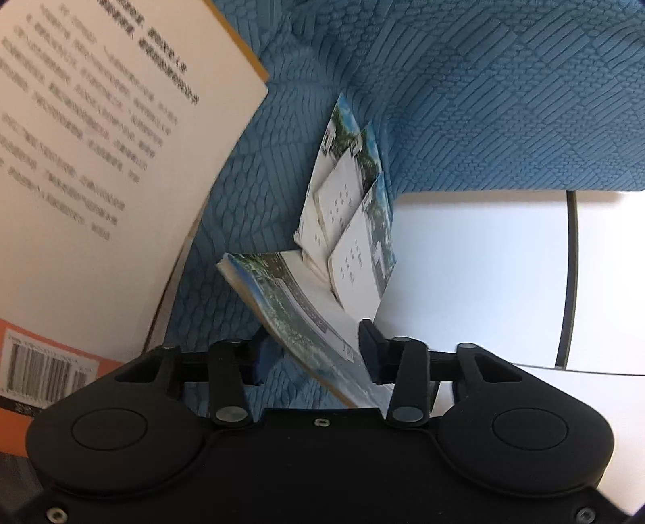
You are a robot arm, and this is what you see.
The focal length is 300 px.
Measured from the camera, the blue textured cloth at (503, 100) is 0.27 metres away.
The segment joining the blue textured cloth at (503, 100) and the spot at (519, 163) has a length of 0.13 metres.
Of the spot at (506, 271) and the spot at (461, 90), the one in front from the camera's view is the spot at (461, 90).
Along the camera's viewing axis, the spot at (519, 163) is 0.36 metres out.
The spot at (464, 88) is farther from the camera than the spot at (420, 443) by 0.22 metres.
